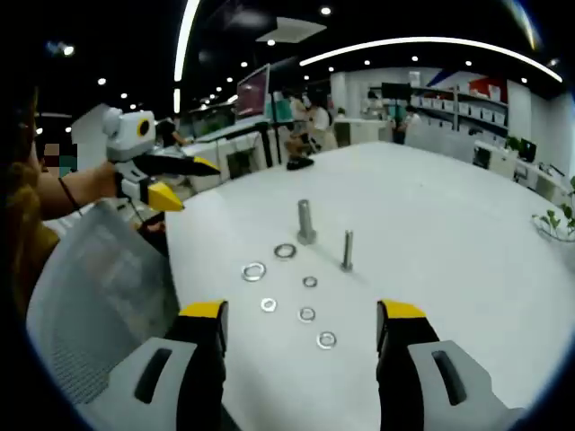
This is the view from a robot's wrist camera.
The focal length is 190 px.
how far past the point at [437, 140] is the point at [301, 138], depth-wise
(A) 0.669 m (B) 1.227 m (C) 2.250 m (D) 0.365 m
(B)
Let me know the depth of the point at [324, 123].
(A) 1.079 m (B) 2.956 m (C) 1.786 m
(C)
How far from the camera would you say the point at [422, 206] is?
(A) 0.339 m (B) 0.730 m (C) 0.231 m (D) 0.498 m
(A)
